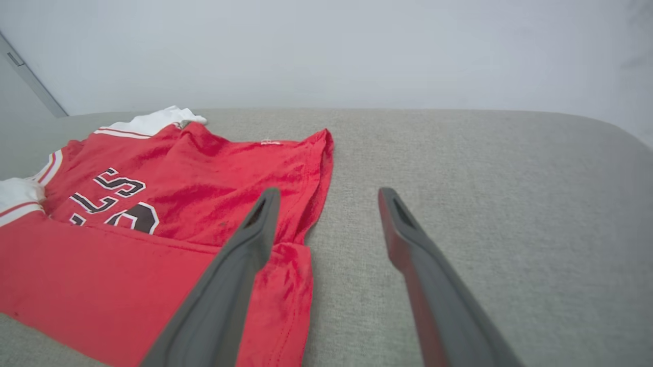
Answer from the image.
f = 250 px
(1) Which one's nearer, pixel (155, 288) or pixel (397, 174)? Reply in plain English.
Solution: Depth-wise, of pixel (155, 288) and pixel (397, 174), the nearer is pixel (155, 288).
(2) Please compute the straight-line distance between pixel (499, 166) and the garment @ (194, 189). I need it in centimeters. Reply in plain English.
Solution: The real-world distance between pixel (499, 166) and the garment @ (194, 189) is approximately 30.7 centimeters.
(3) What's the distance to the garment @ (194, 189) from the camera position? I need it in centimeters. Reply in plain English.
Solution: In camera coordinates, the garment @ (194, 189) has a depth of 23.8 centimeters.
